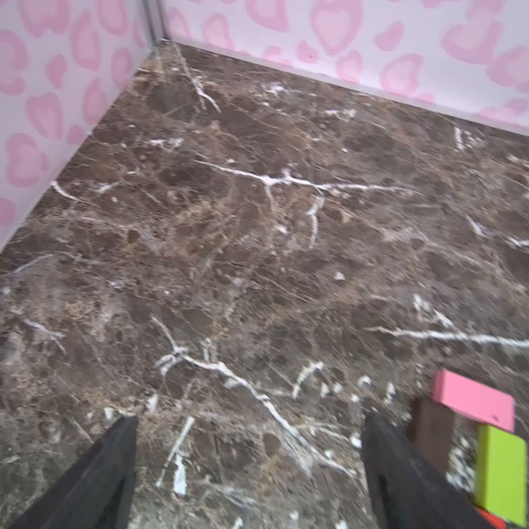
### How should I move — left/right, up/down — so the gripper aims at the yellow block at (501, 450)? Measure in centimeters.
Shift it 21.3 cm to the right and 15.7 cm down.

### How much farther forward along the gripper's pointing direction is the yellow block at (501, 450) than the fingertips? Measure in centimeters.
About 9.4 cm, forward only.

